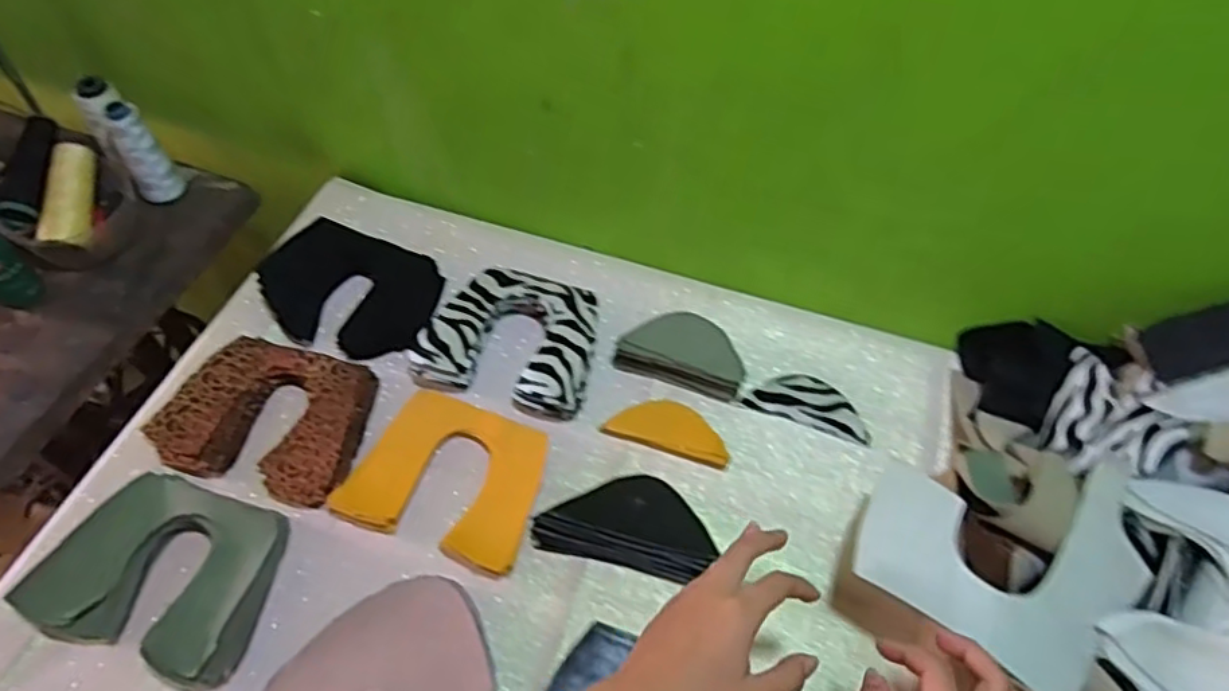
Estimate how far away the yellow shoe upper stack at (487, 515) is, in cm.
64.5
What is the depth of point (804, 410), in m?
0.706
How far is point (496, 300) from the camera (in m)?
0.700
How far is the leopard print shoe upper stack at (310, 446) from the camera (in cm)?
67.1
